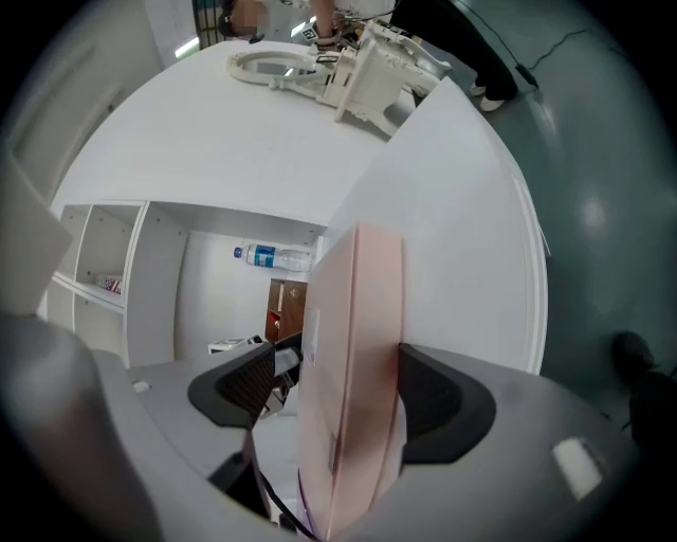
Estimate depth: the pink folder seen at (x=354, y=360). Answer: ~0.075 meters
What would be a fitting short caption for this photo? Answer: Gripper at a pale pink item by white shelving
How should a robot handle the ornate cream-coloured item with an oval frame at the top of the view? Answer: Gently, avoiding its delicate decorative parts
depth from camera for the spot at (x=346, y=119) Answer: ~0.725 meters
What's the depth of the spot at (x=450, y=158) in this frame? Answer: ~0.081 meters
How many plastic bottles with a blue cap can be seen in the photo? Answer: There is one bottle with a blue cap.
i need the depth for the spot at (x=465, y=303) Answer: ~0.068 meters
